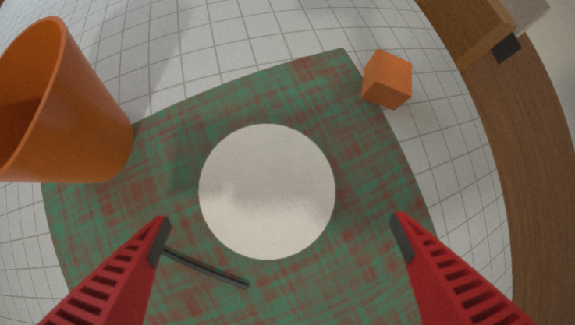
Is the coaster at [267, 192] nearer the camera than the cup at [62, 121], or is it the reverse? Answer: cup
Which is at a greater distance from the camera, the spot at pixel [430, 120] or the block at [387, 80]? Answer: spot at pixel [430, 120]
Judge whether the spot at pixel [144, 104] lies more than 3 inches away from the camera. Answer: Yes.
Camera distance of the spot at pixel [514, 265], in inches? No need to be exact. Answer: 45
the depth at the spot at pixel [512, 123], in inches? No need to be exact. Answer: 55
